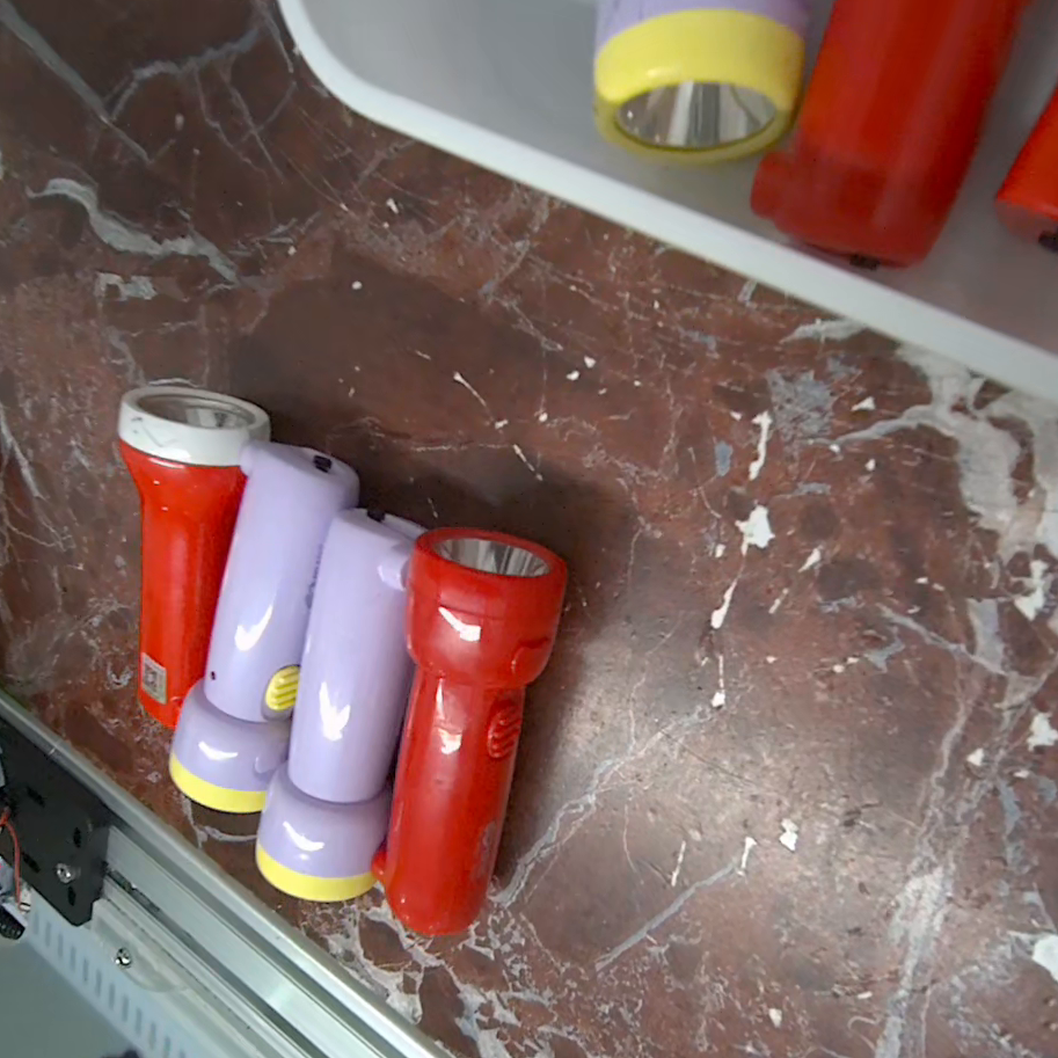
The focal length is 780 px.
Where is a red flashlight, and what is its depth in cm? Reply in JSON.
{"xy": [487, 582], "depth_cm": 20.8}
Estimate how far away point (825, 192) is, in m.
0.158
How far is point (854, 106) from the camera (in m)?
0.152
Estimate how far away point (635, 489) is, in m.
0.227
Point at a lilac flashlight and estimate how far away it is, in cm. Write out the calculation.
Pixel: (232, 727)
Opposite edges: (218, 809), (305, 449)
Apparent size = √((305 − 218)² + (809 − 449)²) = 370 px
Real size ≈ 12.2 cm
Distance from the camera = focal length × real size ÷ apparent size = 780 × 12.2 ÷ 370 = 25.7 cm
